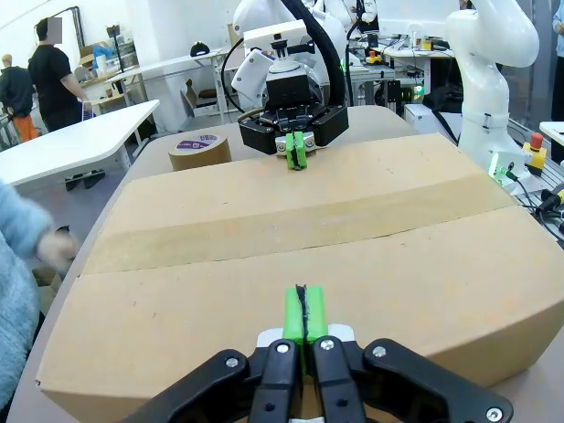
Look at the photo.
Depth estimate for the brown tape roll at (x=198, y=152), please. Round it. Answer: 0.53 metres
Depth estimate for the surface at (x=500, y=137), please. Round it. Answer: 0.61 metres
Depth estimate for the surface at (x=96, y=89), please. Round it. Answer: 3.43 metres
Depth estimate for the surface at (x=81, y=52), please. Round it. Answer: 4.11 metres
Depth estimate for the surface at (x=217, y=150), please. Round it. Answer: 0.54 metres
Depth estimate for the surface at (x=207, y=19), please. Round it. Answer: 4.19 metres
